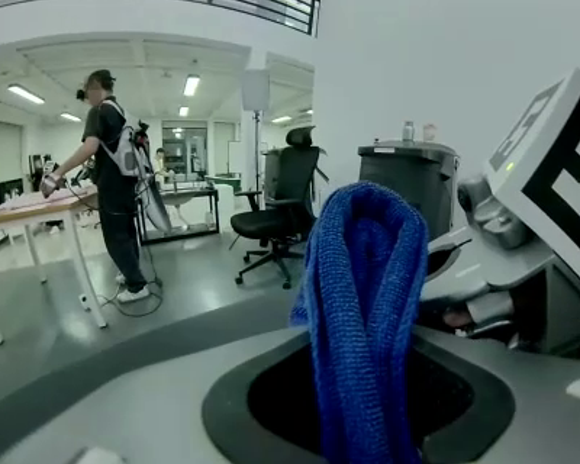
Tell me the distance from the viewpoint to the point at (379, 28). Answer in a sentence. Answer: The range from the camera to the point at (379, 28) is 5.3 feet.
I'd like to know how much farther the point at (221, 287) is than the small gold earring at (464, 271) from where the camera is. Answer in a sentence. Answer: This photo doesn't show any small gold earring.
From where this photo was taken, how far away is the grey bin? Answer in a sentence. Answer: The grey bin has a depth from the camera of 3.3 feet.
